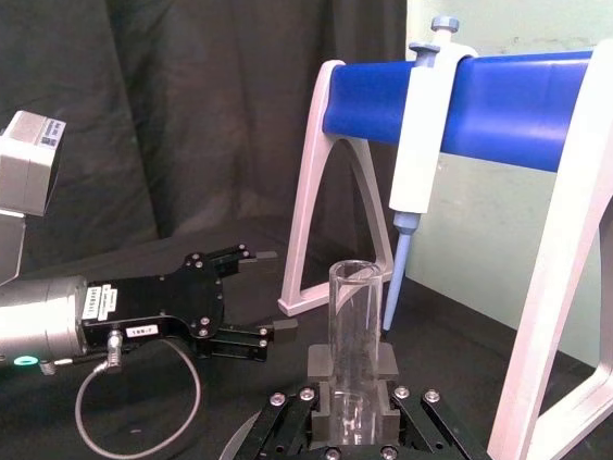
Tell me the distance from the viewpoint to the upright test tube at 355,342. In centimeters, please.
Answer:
approximately 13.9 centimeters
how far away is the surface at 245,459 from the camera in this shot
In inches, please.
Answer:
approximately 4.5 inches
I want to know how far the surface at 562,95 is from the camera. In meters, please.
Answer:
approximately 0.240 meters
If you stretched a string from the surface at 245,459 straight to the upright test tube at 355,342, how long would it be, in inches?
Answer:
approximately 1.9 inches
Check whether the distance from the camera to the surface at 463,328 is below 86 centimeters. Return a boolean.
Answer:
true
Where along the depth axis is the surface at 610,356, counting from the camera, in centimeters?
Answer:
approximately 33.4 centimeters
